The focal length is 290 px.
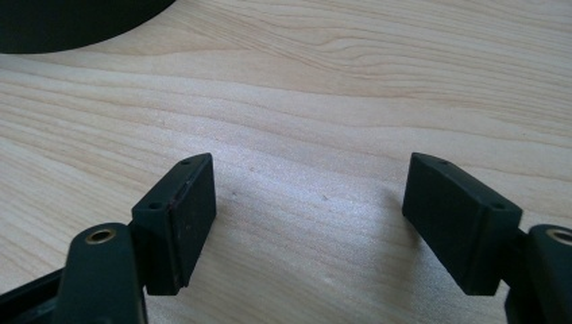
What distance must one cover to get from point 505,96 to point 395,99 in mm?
50

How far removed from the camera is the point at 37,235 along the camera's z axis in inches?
4.03

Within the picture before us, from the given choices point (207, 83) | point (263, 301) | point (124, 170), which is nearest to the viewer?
point (263, 301)

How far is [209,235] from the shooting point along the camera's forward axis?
103mm

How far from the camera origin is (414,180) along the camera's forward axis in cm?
8.7

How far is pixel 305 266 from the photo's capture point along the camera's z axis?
0.322 feet

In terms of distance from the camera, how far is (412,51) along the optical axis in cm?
14.4

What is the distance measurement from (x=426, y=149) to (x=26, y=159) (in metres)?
0.161

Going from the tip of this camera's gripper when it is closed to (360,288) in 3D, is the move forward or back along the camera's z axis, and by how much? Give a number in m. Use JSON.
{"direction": "back", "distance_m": 0.017}

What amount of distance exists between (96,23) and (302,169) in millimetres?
120

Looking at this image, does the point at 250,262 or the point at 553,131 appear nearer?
the point at 250,262

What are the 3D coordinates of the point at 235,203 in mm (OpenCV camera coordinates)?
(-18, 15, 108)

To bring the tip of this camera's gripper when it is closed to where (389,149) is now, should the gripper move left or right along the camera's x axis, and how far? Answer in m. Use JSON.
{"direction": "right", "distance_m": 0.033}

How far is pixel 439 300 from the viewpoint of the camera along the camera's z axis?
94 millimetres

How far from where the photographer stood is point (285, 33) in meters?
0.149

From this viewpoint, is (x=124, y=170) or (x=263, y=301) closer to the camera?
(x=263, y=301)

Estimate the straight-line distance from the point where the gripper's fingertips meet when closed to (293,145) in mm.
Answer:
16

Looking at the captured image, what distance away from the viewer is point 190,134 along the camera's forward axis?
121 millimetres

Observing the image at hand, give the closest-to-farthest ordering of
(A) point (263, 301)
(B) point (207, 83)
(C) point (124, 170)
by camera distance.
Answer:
(A) point (263, 301)
(C) point (124, 170)
(B) point (207, 83)

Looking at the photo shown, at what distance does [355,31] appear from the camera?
15.0cm

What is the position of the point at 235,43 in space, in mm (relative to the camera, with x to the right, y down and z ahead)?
(-25, -59, 145)

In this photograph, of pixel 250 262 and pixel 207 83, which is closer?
pixel 250 262

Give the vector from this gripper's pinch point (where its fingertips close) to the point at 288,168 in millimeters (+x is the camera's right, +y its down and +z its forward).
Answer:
(-8, -4, 2)

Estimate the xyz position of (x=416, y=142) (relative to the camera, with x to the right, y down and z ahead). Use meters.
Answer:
(0.054, -0.008, 0.120)

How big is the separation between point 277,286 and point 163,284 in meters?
0.041
